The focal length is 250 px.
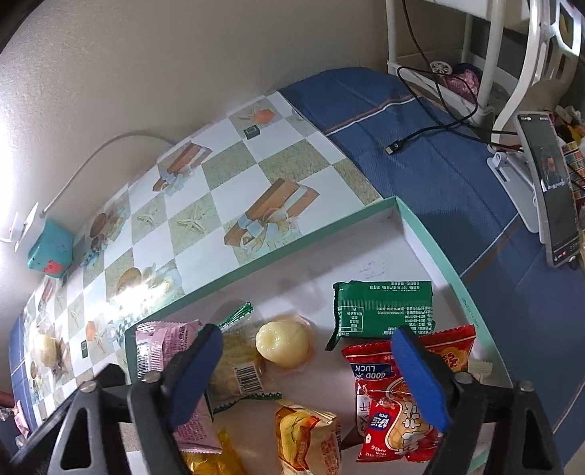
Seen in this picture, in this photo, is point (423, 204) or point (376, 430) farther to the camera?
point (423, 204)

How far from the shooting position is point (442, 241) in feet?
0.65

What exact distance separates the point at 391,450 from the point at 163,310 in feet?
0.69

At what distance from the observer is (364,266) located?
0.20 meters

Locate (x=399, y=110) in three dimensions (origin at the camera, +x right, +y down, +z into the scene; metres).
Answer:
(0.146, -0.182, 0.289)

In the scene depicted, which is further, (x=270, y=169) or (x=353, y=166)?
(x=270, y=169)

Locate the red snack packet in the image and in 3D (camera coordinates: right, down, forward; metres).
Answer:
(397, 393), at (0.055, 0.081, 0.101)

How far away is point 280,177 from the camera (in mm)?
267

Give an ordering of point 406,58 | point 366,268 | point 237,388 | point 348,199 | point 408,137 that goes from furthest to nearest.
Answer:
1. point 406,58
2. point 408,137
3. point 348,199
4. point 366,268
5. point 237,388

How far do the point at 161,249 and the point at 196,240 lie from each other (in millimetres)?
54

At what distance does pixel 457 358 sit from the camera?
93 mm

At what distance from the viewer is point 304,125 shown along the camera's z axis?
11.97 inches

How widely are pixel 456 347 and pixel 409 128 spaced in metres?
0.27

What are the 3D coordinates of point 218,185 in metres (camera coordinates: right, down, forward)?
(-0.091, -0.065, 0.288)

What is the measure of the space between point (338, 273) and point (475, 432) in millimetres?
171

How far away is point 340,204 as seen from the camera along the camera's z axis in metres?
0.24

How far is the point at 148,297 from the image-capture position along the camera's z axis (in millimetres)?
240

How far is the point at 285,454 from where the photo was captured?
0.11 meters
